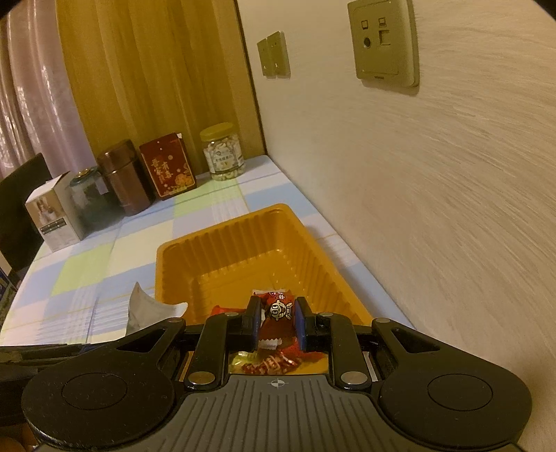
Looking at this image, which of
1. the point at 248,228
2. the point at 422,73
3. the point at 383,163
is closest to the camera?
the point at 422,73

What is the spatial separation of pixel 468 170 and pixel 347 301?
0.16 meters

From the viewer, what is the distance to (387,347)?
0.229 feet

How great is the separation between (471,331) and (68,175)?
91.0 centimetres

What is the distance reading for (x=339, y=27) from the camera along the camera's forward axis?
8.03 inches

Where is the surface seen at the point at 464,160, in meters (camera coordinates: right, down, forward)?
(0.133, -0.057, 0.143)

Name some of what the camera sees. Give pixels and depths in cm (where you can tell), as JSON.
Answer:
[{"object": "white carton", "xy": [52, 216]}, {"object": "red wrapped candy", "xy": [278, 313], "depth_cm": 12.8}, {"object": "orange ribbed plastic tray", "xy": [312, 243], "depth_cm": 32.0}]

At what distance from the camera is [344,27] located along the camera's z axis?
0.20 m

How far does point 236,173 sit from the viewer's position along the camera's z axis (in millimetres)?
670

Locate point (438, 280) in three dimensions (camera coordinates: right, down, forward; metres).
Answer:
(0.153, 0.037, 0.210)

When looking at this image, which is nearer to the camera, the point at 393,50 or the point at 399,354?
the point at 399,354

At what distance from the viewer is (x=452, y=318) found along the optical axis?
0.20 meters

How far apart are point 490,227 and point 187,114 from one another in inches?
28.31

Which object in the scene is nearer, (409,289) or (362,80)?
(362,80)

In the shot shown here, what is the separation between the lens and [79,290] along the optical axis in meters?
0.43

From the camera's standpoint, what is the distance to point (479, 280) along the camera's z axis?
0.513 feet

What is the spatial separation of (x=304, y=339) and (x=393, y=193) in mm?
208

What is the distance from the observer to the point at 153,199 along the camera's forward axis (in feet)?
2.20
